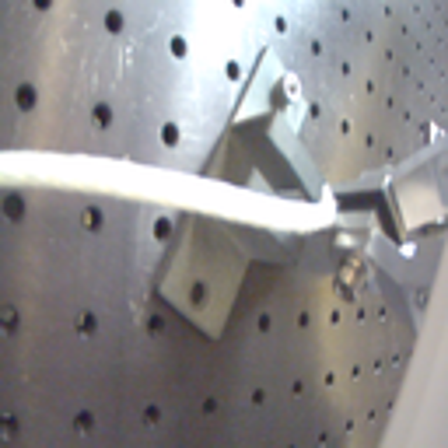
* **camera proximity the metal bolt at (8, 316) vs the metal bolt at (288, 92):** metal bolt at (8, 316)
